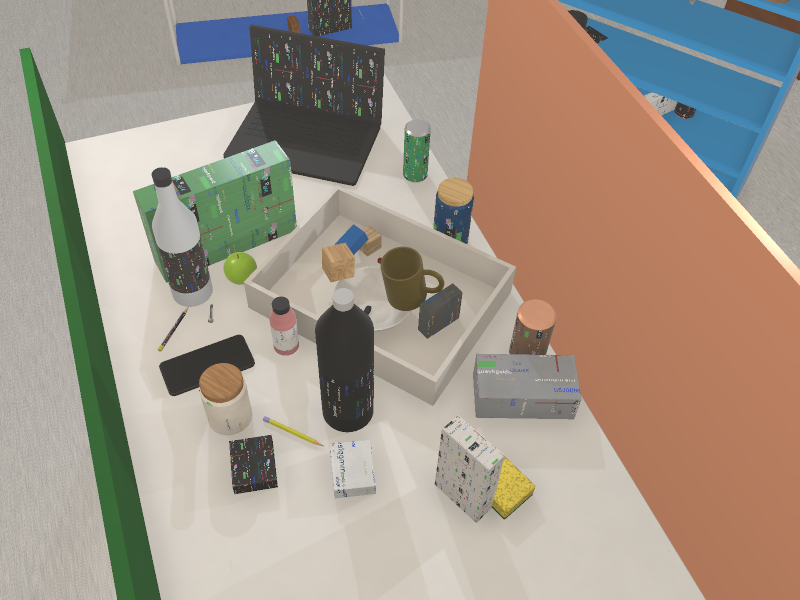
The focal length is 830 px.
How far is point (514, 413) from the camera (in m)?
1.404
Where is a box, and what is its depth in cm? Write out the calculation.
Pixel: (253, 464)
Edge pixels: (249, 438), (255, 490)
Size in the image = sqrt((255 - 249)^2 + (490 - 438)^2) = 52 px
Actual size: about 8.6 cm
Distance = focal length * actual size / size in the image = 830 * 8.6 / 52 = 137.3 cm
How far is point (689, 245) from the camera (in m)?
1.483
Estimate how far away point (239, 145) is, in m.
1.815
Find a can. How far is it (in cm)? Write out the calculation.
Pixel: (416, 150)
Edge pixels: (414, 181), (418, 119)
Size in the image = sqrt((418 - 414)^2 + (181 - 119)^2) = 62 px
Actual size: about 13.5 cm
Distance = focal length * actual size / size in the image = 830 * 13.5 / 62 = 180.7 cm
